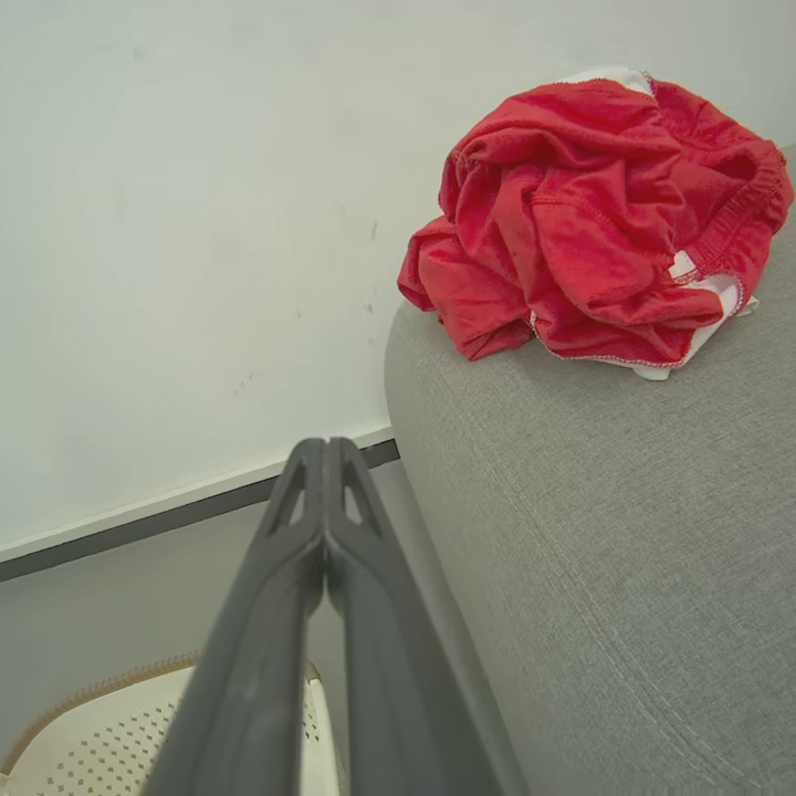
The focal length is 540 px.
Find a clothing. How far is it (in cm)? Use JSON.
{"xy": [600, 220], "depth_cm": 26.9}
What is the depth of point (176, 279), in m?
0.651
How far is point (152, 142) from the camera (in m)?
0.571
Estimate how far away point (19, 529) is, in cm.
82.7
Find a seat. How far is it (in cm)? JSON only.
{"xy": [743, 499], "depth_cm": 22.9}
